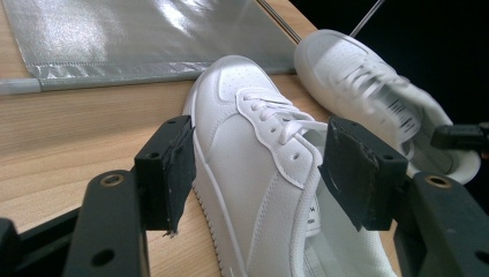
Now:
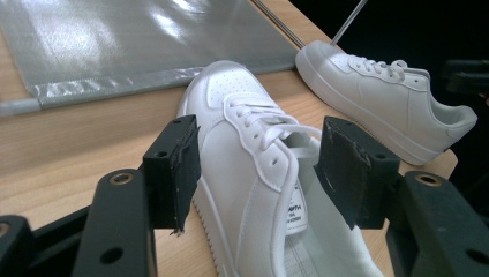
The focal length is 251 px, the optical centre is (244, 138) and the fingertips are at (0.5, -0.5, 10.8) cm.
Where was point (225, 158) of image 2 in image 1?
[237, 152]
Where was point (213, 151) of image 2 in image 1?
[225, 145]
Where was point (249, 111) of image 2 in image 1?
[264, 105]
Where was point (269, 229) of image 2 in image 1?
[289, 228]
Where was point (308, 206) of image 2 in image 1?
[321, 208]
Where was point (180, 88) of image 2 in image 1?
[188, 81]
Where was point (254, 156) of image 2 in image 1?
[272, 150]
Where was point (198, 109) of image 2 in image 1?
[209, 101]
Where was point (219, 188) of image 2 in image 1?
[230, 184]
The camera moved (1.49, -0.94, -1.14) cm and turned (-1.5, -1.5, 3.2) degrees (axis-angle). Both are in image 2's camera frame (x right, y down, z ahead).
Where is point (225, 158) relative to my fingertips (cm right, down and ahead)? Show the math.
In image 1: (237, 152)
Lens distortion: small
With the camera's turn undone = (237, 152) rotated by (1.5, 1.5, -3.2) degrees = (244, 146)
Shift in x = 244 - 225 = 19 px
Pixels from centre = 244 - 244 = 0 px
Depth = (focal length · move right - pixels from centre · move ahead) / shift = (251 · 1.49 - 0 · (-1.14)) / 19 = (373.99 - 0) / 19 = 373.99 / 19 = 19.7 cm
Right of the camera = (x - centre x) · depth / focal length = (225 - 244) · 19.7 / 251 = -1.5 cm
Down from the camera = (y - centre y) · depth / focal length = (158 - 138) · 19.7 / 251 = 1.6 cm
Offset = (right, down, depth) - fingertips = (-1.5, 1.6, 19.7) - (0.5, -0.5, 10.8) = (-2.0, 2.1, 8.9) cm
Between the fingers? no
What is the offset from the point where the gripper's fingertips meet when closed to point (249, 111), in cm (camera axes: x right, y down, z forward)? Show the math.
In image 1: (264, 105)
Lens distortion: small
With the camera's turn undone = (264, 105) rotated by (1.5, 1.5, -3.2) degrees = (269, 97)
Shift in x = 269 - 249 = 20 px
Pixels from centre = 269 - 244 = 25 px
Depth = (focal length · move right - pixels from centre · move ahead) / shift = (251 · 1.49 - 25 · (-1.14)) / 20 = (373.99 - (-28.5)) / 20 = 402.49 / 20 = 20.1 cm
Right of the camera = (x - centre x) · depth / focal length = (249 - 244) · 20.1 / 251 = 0.4 cm
Down from the camera = (y - centre y) · depth / focal length = (111 - 138) · 20.1 / 251 = -2.2 cm
Offset = (right, down, depth) - fingertips = (0.4, -2.2, 20.1) - (0.5, -0.5, 10.8) = (-0.1, -1.7, 9.3) cm
Between the fingers? no
